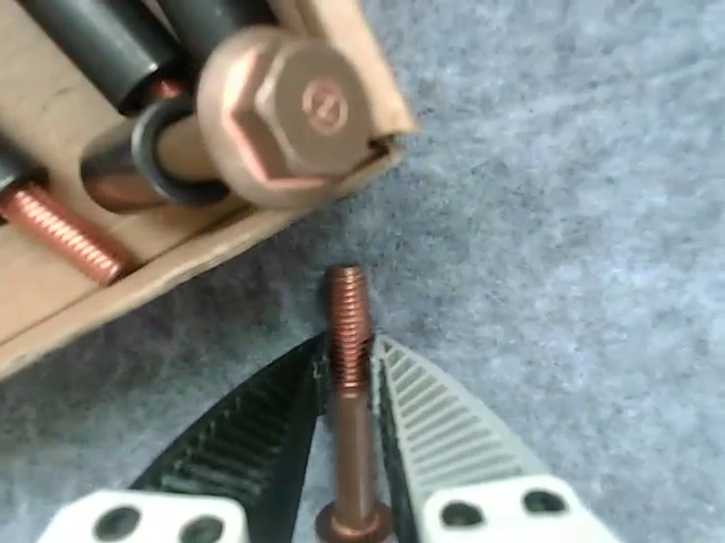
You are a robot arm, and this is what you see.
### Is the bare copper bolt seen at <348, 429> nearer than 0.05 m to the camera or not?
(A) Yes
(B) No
B

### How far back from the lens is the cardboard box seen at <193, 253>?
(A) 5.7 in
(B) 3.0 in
B

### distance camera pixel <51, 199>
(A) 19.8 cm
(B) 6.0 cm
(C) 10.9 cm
C

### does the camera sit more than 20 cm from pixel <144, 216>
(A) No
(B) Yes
A

